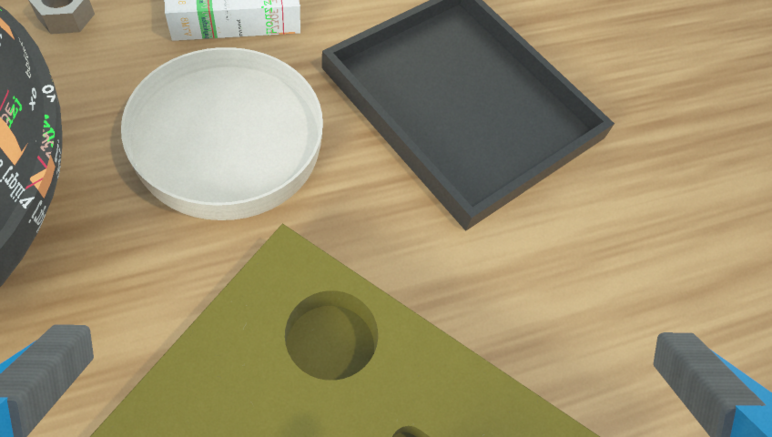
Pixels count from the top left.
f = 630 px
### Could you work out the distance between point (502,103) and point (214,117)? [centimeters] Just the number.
15.3

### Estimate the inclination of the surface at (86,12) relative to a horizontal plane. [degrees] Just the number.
90

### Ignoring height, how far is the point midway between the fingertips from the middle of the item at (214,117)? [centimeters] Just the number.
16.5

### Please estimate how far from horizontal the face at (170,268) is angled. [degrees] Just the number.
0

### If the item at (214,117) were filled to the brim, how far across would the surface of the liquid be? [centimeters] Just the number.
9.1

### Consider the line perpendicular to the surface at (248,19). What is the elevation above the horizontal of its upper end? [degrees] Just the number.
0

